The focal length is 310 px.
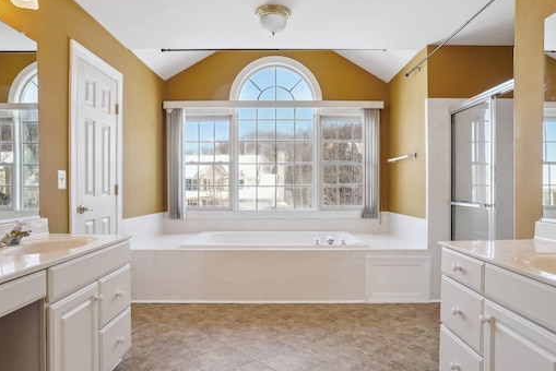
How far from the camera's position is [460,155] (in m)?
2.87

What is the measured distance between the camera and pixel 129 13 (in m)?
2.43

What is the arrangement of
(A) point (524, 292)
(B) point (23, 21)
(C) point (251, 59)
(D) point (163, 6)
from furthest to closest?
(C) point (251, 59), (D) point (163, 6), (B) point (23, 21), (A) point (524, 292)

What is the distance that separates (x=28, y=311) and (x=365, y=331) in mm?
2061

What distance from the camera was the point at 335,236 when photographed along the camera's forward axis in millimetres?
3644

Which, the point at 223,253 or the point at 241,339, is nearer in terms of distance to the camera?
the point at 241,339

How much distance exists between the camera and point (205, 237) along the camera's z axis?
358 cm

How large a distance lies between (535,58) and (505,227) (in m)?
1.26

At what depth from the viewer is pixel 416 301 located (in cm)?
284

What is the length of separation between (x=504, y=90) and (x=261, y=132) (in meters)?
2.61

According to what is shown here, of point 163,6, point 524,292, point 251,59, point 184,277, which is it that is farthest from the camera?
point 251,59

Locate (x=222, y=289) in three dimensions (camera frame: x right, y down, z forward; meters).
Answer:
(-0.52, 0.97, 2.80)

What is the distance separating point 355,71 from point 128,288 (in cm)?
355

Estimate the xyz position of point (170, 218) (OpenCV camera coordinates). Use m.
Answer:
(-1.36, 0.43, 3.88)

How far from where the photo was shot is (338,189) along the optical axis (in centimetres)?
405

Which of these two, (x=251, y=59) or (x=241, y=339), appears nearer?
(x=241, y=339)

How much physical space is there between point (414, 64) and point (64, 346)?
3.59 meters

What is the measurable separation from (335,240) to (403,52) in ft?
7.02

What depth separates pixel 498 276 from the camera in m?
1.17

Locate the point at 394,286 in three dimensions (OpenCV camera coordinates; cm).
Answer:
(110, 96, 285)

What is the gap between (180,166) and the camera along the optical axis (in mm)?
3888

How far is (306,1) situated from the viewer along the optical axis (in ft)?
7.45

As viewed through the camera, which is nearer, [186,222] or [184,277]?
[184,277]
